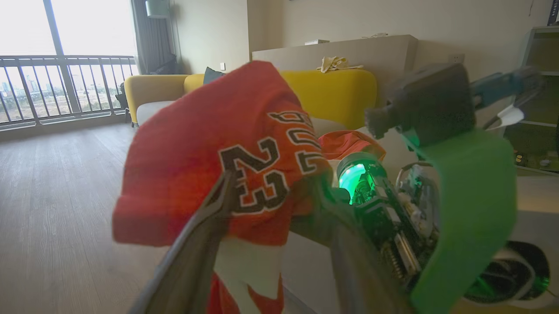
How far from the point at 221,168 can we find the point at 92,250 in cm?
108.0

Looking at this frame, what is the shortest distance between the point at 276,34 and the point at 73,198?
2259 millimetres

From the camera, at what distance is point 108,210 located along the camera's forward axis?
1.077m

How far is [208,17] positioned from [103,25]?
1.543m

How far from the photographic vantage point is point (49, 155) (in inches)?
72.62

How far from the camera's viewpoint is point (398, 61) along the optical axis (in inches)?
51.89

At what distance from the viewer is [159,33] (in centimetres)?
325.5

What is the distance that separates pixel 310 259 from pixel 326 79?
121.9 centimetres

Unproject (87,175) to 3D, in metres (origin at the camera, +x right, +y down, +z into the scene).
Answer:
(-1.322, 0.169, 1.452)

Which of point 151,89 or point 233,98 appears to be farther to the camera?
point 151,89

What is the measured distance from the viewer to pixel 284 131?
0.095 metres

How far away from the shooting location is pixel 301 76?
1553 millimetres

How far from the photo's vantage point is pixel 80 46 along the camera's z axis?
8.916 ft

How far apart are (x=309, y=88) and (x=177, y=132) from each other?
4.953 feet

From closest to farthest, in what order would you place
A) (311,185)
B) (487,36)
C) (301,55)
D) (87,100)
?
(311,185)
(487,36)
(301,55)
(87,100)

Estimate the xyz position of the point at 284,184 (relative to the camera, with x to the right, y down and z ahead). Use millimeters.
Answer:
(3, 14, 90)

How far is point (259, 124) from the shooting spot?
0.322 feet

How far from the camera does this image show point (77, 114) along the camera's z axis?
2.852m

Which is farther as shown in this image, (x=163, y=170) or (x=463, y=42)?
(x=463, y=42)

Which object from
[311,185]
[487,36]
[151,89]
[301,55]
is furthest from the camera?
[151,89]

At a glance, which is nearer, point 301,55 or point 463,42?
point 463,42

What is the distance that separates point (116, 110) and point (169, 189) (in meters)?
3.866

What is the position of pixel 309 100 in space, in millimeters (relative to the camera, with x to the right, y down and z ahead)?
(228, -362, 1535)
